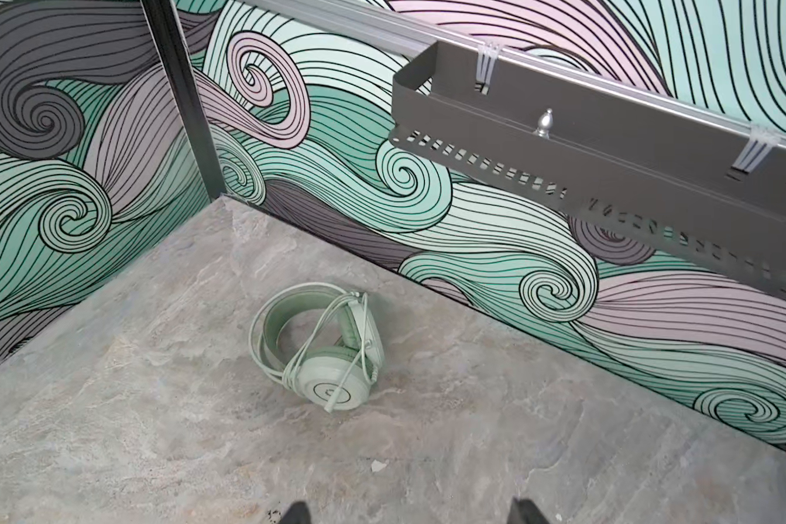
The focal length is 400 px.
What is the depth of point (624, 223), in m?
0.358
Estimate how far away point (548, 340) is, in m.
0.718
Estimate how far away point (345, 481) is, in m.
0.528
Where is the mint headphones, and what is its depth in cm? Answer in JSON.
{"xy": [333, 376], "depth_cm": 51.9}
